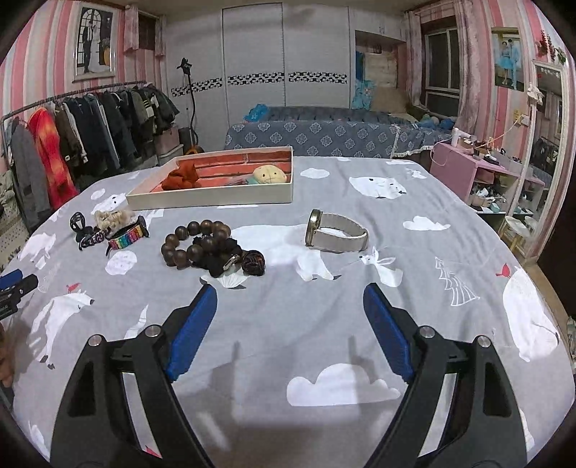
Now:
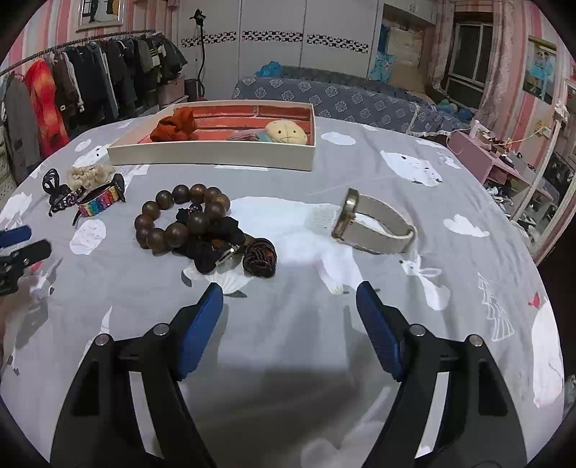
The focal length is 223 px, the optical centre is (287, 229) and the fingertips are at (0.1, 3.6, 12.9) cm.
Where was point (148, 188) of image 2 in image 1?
[166, 226]
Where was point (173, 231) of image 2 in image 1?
[192, 249]
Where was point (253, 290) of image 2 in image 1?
[250, 283]
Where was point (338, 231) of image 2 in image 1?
[308, 240]
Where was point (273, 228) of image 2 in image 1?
[262, 244]
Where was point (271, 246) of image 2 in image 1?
[260, 254]
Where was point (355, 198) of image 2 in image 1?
[316, 215]
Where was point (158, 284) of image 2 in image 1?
[183, 287]
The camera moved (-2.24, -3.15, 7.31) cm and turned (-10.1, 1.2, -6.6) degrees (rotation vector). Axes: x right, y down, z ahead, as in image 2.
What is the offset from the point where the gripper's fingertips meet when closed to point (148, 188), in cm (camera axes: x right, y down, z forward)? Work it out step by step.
Match in image 1: (166, 226)
Lens distortion: too large to triangulate
Depth by eye ≈ 23.3 cm
Right of the camera ≈ -17.1 cm
Down from the camera ≈ -5.0 cm
Offset = (right, down, depth) - fingertips = (-17.1, -5.0, 23.3) - (0.1, 3.6, 12.9) = (-17.2, -8.6, 10.4) cm
Between the fingers? no
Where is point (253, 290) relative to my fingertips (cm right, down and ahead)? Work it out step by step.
Match in image 1: (250, 283)
Lens distortion: small
Corrected for the turn = (250, 283) rotated by (10.1, -1.2, 6.6) degrees = (243, 238)
Shift in y = 238 - 290 = -52 px
Pixels from centre = 238 - 229 = 9 px
Depth = (focal length · move down - pixels from centre · move ahead) / shift = (223 · (-3.15) - 9 · 7.31) / (-52) = (-702.45 - 65.79) / (-52) = -768.24 / (-52) = 14.8 cm
Right of the camera ≈ -2.3 cm
Down from the camera ≈ 4.2 cm
Offset = (right, down, depth) - fingertips = (-2.3, 4.2, 14.8) - (0.1, 3.6, 12.9) = (-2.4, 0.6, 1.9) cm
Between the fingers? no
